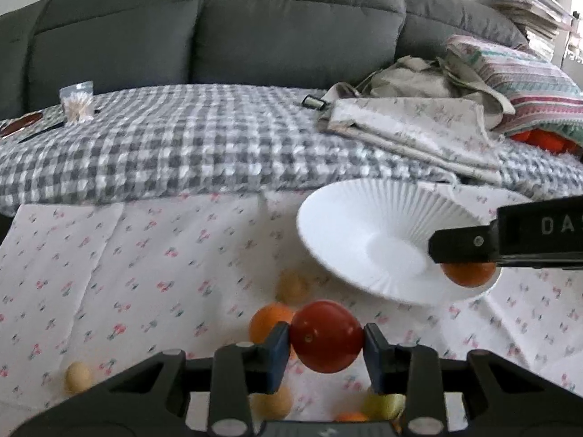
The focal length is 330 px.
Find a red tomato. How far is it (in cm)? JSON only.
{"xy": [326, 337], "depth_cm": 13.5}
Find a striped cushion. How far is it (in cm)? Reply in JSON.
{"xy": [538, 85], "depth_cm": 58.4}
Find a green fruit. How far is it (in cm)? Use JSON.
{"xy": [383, 405], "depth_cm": 19.9}
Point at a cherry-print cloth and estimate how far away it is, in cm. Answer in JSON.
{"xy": [130, 264], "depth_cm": 30.1}
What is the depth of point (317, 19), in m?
0.752
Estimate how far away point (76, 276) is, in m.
0.274
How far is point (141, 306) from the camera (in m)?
0.263
